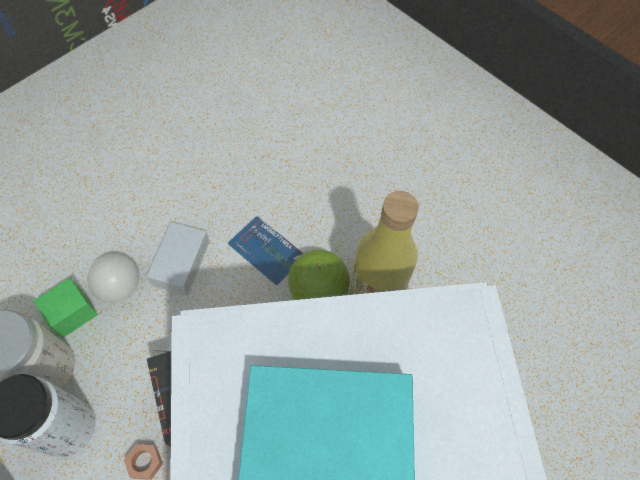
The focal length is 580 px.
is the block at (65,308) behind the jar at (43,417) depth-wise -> Yes.
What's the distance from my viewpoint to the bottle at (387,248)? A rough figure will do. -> Approximately 0.53 meters.
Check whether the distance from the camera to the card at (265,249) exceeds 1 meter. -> No.
